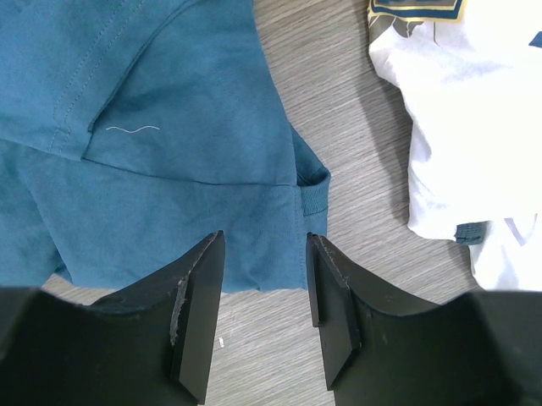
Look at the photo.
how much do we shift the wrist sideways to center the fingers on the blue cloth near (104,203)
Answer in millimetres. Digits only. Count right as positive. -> -101
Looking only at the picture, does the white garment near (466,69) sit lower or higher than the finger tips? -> higher
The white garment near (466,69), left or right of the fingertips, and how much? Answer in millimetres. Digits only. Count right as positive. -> 99
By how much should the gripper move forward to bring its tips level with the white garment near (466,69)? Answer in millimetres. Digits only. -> 74
